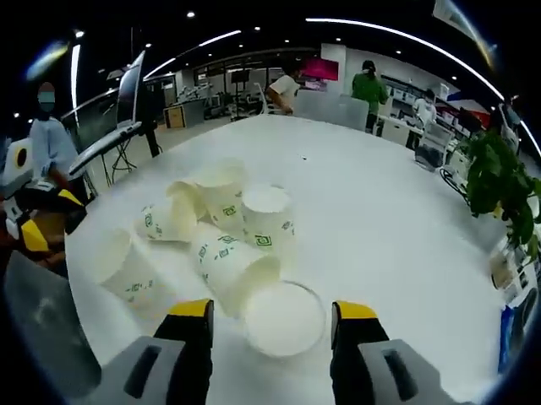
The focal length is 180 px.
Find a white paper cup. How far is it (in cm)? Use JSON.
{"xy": [267, 213], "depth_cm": 17.5}
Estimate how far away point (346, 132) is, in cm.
75.9
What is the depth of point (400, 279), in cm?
19.3
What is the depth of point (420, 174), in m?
0.47
